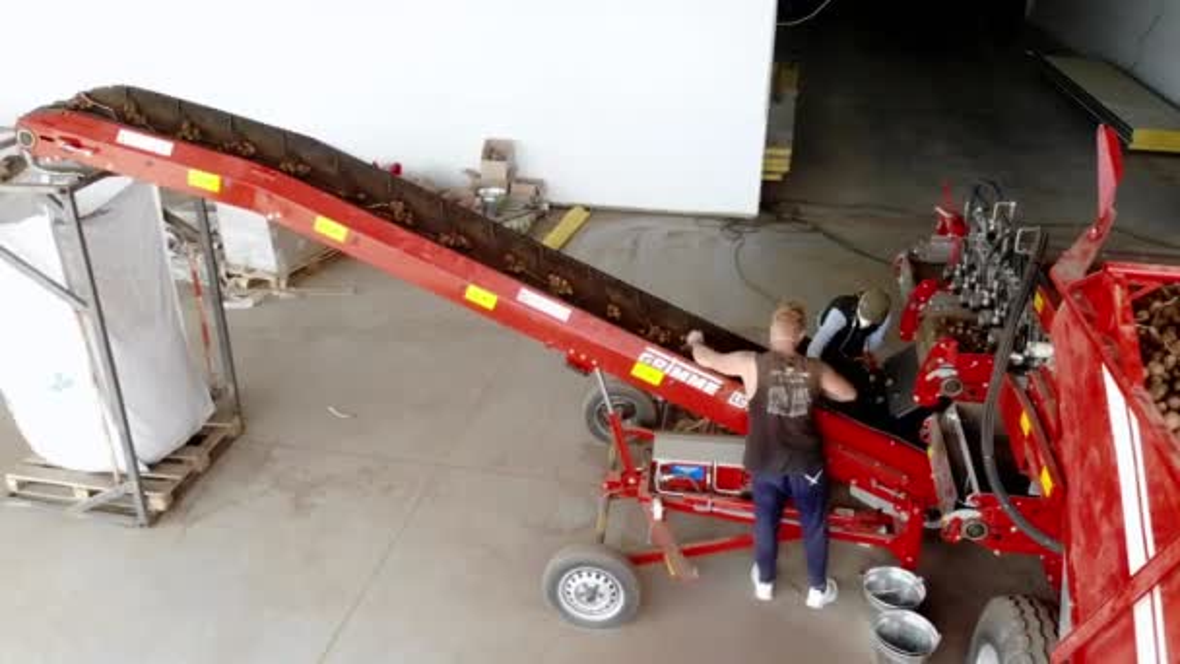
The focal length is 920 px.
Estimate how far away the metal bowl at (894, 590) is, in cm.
403.1
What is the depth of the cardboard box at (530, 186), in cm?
856.2
